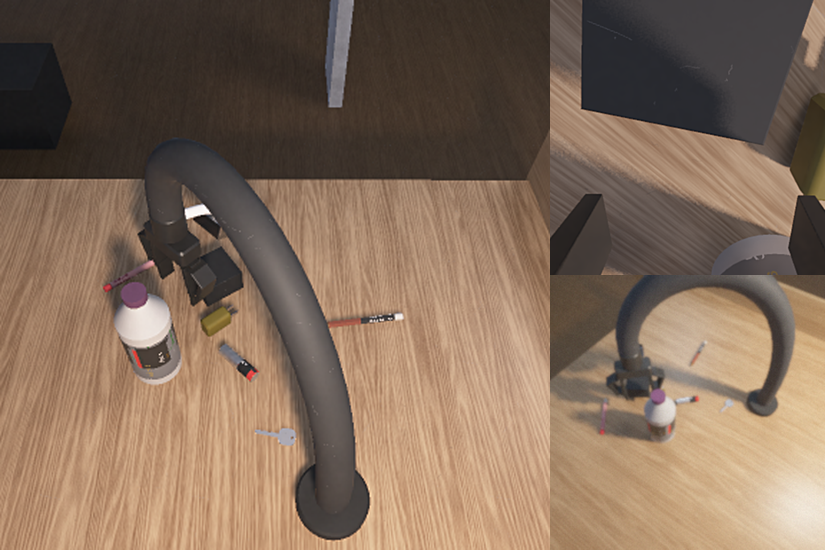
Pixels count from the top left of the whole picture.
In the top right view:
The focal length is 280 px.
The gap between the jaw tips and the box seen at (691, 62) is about 5.2cm.
